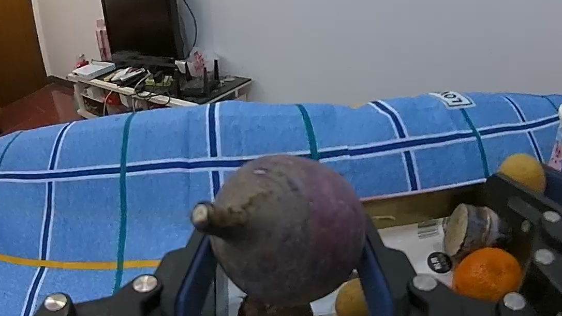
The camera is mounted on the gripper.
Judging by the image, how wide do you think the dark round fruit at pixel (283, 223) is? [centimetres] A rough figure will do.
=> 5 cm.
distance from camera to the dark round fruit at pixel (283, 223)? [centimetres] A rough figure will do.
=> 8 cm.
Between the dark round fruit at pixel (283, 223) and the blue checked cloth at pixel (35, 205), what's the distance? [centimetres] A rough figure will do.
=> 26 cm.
